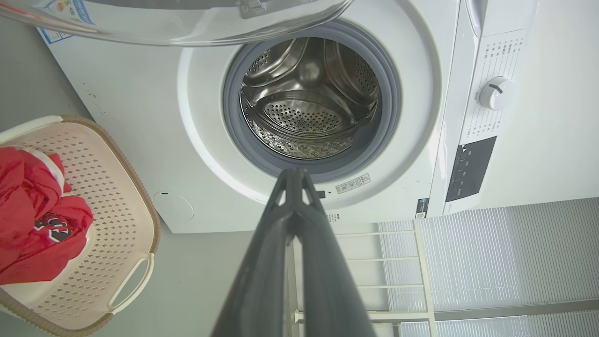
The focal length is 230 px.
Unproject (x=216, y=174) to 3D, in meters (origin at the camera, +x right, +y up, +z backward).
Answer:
(-0.190, -0.031, -0.533)

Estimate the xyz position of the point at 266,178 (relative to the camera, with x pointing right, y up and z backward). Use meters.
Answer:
(-0.078, -0.040, -0.554)

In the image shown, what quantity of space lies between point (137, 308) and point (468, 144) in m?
0.864

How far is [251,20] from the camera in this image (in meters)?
0.377

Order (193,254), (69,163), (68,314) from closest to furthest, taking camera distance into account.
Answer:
(68,314) < (69,163) < (193,254)

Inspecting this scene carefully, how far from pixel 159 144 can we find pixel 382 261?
185.2 centimetres

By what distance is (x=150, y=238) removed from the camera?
466 mm

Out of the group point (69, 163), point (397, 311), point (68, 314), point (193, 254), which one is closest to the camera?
point (68, 314)

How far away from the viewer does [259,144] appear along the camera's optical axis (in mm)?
532

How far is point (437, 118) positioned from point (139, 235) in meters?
0.636

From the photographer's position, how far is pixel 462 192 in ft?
1.735

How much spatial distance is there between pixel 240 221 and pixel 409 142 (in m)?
0.456

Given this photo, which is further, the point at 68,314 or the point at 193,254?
the point at 193,254

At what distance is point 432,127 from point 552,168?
1.178 ft

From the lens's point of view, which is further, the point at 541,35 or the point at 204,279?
the point at 204,279

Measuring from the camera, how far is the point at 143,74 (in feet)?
1.386

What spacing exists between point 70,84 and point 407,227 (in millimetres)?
2056

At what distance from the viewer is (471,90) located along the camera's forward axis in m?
0.398

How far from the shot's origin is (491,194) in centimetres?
55.1

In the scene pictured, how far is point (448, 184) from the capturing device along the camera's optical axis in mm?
512

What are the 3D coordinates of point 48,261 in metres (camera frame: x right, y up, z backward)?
(-0.391, -0.158, -0.336)

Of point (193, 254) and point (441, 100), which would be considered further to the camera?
point (193, 254)

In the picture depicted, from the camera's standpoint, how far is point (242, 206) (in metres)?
0.586
